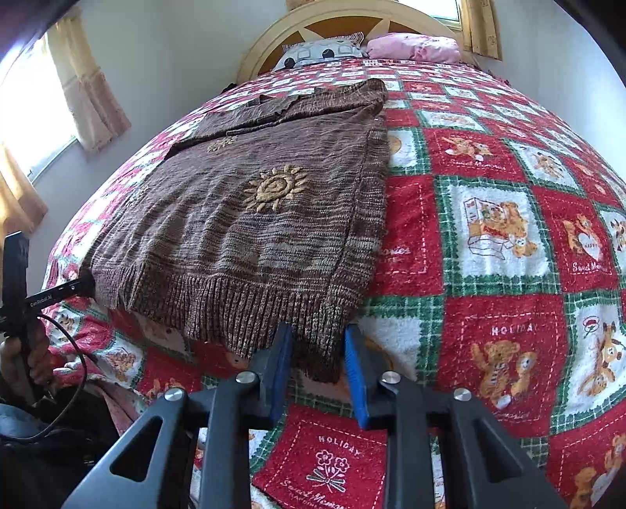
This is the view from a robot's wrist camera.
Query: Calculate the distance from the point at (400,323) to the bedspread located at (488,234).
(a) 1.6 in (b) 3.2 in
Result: b
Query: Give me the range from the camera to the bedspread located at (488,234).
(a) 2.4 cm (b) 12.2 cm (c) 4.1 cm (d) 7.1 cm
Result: b
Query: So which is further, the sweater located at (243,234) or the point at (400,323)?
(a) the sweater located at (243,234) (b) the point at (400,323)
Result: a
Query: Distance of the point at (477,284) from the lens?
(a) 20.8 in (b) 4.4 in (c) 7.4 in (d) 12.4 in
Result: b
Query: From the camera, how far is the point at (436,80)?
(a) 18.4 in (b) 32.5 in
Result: a
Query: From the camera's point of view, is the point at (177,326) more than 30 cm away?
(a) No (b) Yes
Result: a
